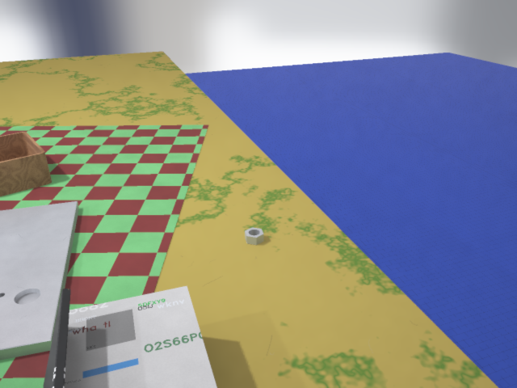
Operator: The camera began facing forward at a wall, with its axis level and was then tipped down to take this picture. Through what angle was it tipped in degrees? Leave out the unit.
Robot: 27
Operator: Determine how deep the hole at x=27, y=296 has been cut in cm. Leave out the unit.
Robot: 0.4
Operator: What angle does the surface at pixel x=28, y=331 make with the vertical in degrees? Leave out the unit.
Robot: 90
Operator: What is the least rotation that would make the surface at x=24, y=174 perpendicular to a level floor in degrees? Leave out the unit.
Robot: 0
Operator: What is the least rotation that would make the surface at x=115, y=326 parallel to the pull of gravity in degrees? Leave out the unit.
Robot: 90
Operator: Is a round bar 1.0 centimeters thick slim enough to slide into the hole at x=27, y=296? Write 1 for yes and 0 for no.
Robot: 1
